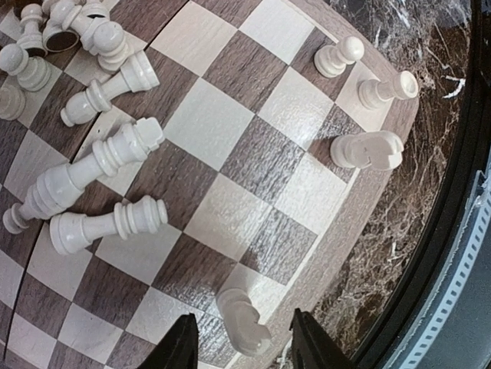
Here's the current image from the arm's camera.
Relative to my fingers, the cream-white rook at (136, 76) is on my left.
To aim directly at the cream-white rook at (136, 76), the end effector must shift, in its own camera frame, up.
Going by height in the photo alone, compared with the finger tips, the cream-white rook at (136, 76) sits higher.
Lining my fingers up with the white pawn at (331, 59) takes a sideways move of 0.041m to the right.
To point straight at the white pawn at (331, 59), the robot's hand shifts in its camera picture up.
